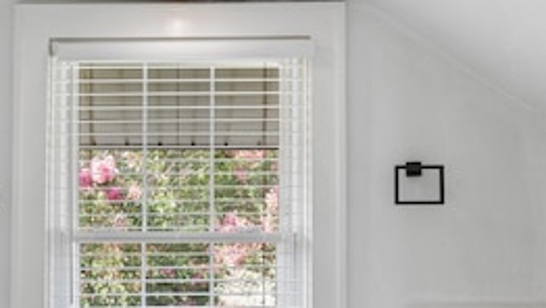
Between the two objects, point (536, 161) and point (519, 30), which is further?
point (536, 161)

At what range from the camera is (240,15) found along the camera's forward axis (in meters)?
2.64

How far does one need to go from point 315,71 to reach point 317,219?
54 centimetres

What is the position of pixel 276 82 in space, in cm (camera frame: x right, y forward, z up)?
(0, 271, 27)

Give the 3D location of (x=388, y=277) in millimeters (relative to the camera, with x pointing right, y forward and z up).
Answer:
(420, 2661, -463)

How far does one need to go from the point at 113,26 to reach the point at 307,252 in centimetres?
110

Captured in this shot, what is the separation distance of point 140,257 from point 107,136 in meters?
0.47

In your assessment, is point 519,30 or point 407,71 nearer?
point 519,30

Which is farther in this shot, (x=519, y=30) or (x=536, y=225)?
(x=536, y=225)

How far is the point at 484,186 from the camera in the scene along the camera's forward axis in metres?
2.74

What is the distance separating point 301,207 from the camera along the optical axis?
8.74 feet

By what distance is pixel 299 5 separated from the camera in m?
2.69

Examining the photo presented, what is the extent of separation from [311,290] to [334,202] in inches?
13.1

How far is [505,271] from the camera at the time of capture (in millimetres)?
2717

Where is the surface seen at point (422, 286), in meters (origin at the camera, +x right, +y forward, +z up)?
(0.54, 2.67, -0.49)

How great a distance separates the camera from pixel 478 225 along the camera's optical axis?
8.93 ft

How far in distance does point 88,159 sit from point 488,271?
5.06ft

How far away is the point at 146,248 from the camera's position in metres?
2.58

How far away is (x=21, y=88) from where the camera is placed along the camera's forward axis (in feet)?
8.26

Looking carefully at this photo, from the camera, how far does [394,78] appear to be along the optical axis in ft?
9.00

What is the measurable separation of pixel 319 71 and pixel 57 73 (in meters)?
0.97
